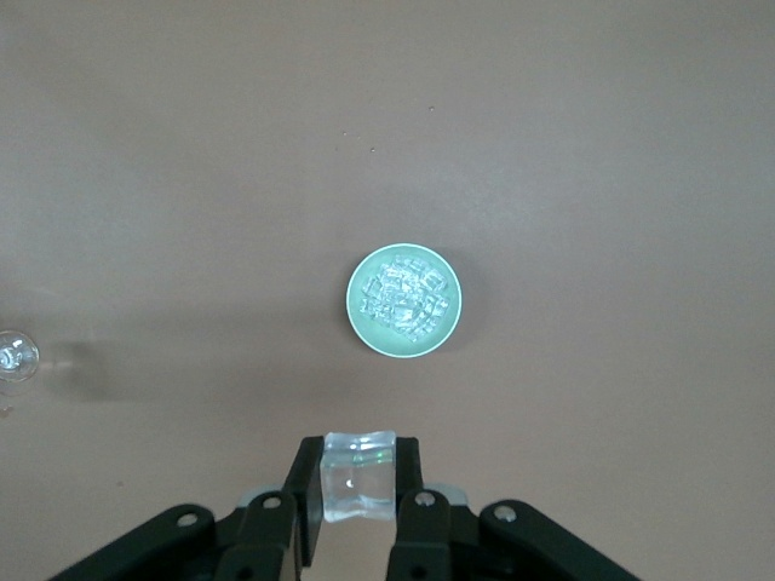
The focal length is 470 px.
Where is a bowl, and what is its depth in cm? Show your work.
Location: (380, 338)
Edge pixels: (346, 300), (460, 300)
Size in the image = 460 - 346 = 114 px
True size: about 13.5 cm
Distance from the camera = focal length * true size / size in the image = 470 * 13.5 / 114 = 55.7 cm
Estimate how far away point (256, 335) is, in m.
0.61
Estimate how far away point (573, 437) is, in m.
0.61
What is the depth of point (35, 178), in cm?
59.3
